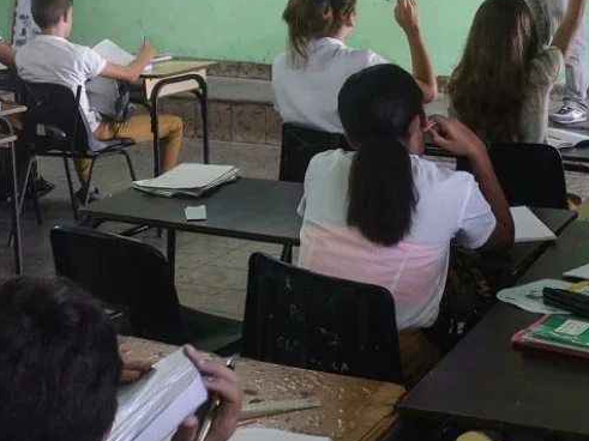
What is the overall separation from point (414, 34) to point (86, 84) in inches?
72.9

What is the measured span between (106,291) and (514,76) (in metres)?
1.63

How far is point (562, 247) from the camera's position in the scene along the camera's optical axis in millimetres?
2728

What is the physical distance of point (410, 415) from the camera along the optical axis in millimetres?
1746

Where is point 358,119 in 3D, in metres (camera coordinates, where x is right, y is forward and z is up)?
(0.14, 2.58, 0.23)

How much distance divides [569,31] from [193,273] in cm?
185

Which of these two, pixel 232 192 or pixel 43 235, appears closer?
pixel 232 192

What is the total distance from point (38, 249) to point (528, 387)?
3.75 m

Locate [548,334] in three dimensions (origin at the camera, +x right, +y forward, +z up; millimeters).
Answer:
(449, 1988, -203)

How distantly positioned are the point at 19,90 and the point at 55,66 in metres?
0.21

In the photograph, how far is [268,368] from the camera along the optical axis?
197 centimetres

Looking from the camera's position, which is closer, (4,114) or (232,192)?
(232,192)

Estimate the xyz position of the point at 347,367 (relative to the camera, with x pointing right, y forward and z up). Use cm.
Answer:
(11, 240, -31)

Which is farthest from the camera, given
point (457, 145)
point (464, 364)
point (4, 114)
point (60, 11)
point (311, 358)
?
point (60, 11)

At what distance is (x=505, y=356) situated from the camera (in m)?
1.95

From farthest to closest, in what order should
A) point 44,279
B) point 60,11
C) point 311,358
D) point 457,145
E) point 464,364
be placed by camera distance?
point 60,11
point 457,145
point 311,358
point 464,364
point 44,279

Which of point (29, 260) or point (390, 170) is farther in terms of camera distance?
point (29, 260)

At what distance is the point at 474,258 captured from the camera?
279 cm

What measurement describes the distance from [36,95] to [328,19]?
1.60m

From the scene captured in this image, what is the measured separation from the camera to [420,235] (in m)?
2.56

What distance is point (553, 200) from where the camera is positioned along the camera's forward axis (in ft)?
11.8

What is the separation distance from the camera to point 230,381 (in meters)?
1.34

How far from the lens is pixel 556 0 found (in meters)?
6.16
